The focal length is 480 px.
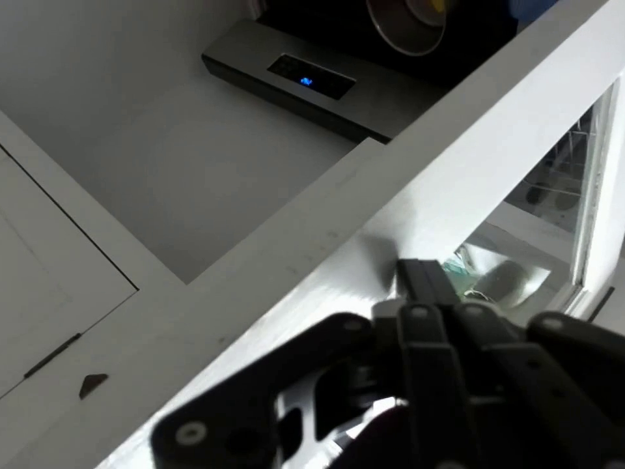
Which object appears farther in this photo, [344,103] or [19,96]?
[19,96]

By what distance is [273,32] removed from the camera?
50.11 inches

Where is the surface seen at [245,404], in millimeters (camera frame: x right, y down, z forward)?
(-13, 33, 92)

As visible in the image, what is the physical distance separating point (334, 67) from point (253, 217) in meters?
0.397

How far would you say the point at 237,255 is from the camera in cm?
54.5

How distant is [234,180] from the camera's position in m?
1.152

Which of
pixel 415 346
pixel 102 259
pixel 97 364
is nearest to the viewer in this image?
pixel 415 346

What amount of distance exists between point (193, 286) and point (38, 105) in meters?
0.974

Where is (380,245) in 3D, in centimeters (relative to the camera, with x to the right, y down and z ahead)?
(2.3, 0.4, 16.0)

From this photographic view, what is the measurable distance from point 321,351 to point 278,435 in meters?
0.021

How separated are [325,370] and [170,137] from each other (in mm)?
1298

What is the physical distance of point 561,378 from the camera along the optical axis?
0.297 ft

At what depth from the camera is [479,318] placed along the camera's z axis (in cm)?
12.2

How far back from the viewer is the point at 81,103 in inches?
50.91

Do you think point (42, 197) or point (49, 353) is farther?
point (42, 197)

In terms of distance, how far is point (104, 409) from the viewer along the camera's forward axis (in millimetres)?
128

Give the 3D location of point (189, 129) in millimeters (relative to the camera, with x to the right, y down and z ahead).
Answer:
(-329, -281, 1305)

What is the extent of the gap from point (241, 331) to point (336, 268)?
0.116 feet

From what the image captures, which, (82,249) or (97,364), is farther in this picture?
(82,249)

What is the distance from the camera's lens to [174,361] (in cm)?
13.3

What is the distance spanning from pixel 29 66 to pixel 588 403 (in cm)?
138.2

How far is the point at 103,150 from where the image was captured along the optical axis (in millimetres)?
1354

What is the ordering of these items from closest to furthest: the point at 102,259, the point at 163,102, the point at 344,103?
the point at 102,259
the point at 344,103
the point at 163,102
